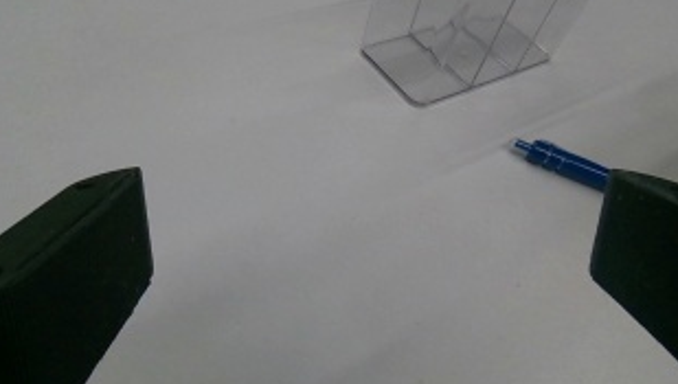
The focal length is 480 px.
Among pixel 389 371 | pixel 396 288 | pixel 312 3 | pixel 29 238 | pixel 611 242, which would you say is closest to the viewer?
pixel 29 238

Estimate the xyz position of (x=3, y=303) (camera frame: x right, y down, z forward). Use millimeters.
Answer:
(-40, 13, 57)

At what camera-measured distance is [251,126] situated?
241 millimetres

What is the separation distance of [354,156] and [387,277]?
2.65 inches

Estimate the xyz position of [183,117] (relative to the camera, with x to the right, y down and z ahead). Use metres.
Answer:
(-0.078, -0.037, 0.237)

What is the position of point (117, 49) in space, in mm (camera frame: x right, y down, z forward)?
(-122, -78, 259)

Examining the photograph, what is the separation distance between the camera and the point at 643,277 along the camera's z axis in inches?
3.34

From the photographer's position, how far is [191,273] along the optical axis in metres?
0.188

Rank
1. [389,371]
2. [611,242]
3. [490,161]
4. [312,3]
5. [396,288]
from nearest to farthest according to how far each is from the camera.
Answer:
1. [611,242]
2. [389,371]
3. [396,288]
4. [490,161]
5. [312,3]

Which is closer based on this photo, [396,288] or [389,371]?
[389,371]

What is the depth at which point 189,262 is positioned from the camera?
0.627 feet

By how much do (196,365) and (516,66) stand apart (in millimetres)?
252

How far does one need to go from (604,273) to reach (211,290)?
5.47 inches

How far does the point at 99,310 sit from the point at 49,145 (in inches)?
6.67

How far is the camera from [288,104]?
25.5 cm

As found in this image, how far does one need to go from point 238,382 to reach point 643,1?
0.453m

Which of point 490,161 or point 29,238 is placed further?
point 490,161

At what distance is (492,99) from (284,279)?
17.5 centimetres

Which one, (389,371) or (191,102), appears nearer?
(389,371)

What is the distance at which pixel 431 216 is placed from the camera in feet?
0.740

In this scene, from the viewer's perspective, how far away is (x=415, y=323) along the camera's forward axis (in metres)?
0.192

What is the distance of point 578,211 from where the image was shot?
0.244 m

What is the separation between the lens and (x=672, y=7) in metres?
0.411
